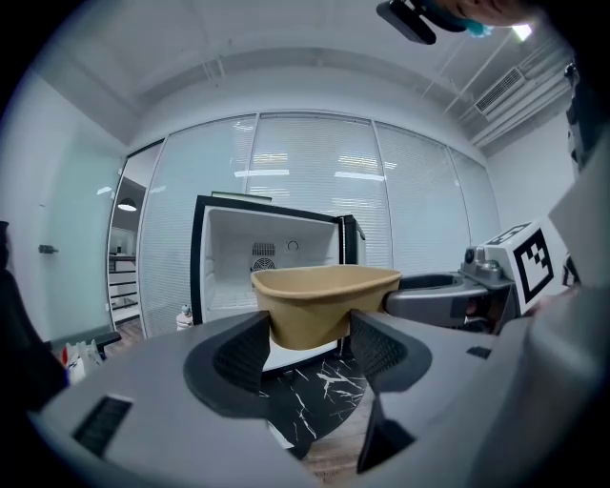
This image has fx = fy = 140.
camera distance: the spot at (x=297, y=162) less than the tan container at (x=324, y=297)? no
Straight-line distance, the tan container at (x=324, y=297) to the spot at (x=279, y=310)? Reply in plain English. Just about 2.9 centimetres.
Checking: how far is the fridge at (x=244, y=258) from my camera right now? Reply in plain English. 49.7 centimetres, roughly.
Answer this for the image: the spot at (x=314, y=153) closer to the camera than the spot at (x=195, y=293)? no
Is the gap between the camera and the spot at (x=248, y=316) smaller than 6 centimetres? no
Compared to the spot at (x=434, y=312), how much farther from the lens is the spot at (x=371, y=262)? Reply in plain English. About 84.9 centimetres further away.
